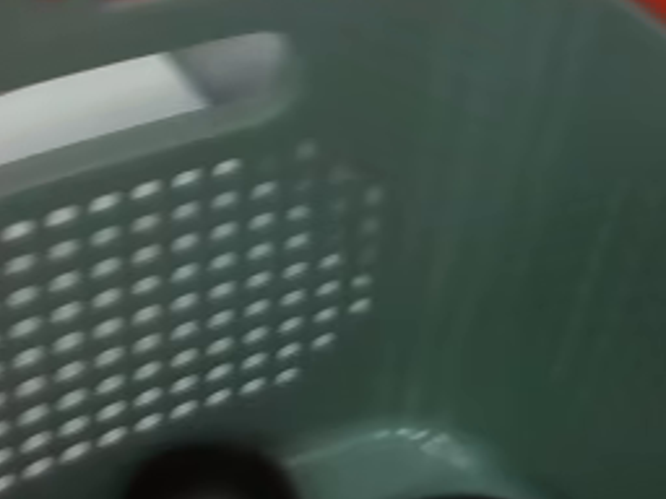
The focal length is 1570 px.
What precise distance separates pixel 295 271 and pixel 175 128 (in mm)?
60

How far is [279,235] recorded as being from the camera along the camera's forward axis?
39.0 cm

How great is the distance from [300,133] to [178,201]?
0.105 ft

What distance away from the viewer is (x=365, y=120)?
1.227 feet

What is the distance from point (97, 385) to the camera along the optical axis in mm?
401

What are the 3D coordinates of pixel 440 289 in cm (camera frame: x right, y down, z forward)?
(3.0, 1.1, 43.5)

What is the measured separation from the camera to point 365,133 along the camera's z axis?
37.7cm

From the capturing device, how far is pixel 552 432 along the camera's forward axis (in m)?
0.446

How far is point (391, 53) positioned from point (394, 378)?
129mm

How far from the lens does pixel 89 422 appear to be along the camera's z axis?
409mm

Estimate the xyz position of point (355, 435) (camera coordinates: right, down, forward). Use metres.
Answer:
(0.006, 0.056, 0.472)

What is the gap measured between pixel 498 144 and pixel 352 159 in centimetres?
3.6

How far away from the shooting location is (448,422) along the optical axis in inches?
18.72

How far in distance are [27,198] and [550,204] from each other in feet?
0.431

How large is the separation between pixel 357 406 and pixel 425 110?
0.119m

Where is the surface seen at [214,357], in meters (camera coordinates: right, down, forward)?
(-0.031, 0.028, 0.415)

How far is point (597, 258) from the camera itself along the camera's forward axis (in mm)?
400

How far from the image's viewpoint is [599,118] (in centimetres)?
37.3
